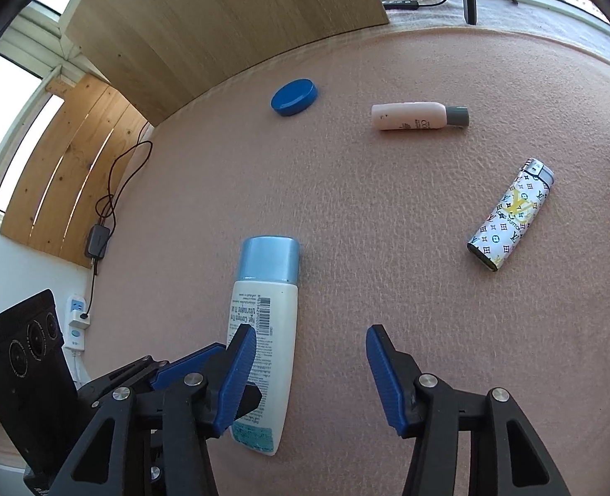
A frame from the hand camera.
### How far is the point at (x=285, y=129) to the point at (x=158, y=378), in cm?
23.7 cm

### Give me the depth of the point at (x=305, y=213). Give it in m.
0.187 m

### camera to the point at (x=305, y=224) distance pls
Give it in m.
0.184 m

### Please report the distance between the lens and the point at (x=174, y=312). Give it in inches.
9.0 in

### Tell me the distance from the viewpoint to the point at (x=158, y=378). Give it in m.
0.131 m

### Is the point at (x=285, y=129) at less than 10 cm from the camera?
No

